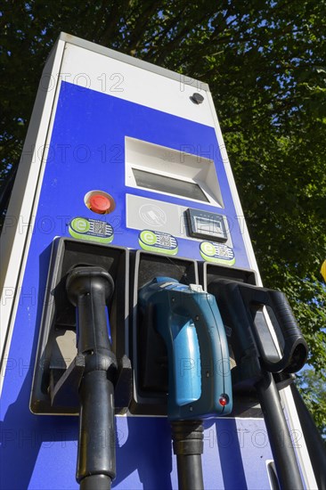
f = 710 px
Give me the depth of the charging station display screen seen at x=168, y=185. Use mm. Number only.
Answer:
1593
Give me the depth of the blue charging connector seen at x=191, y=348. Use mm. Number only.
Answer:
1162
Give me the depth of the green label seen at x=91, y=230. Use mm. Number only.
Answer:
1351
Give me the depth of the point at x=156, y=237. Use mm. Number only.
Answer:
1415
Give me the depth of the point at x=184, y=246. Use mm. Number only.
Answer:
1435
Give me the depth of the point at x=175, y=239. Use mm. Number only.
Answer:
1435
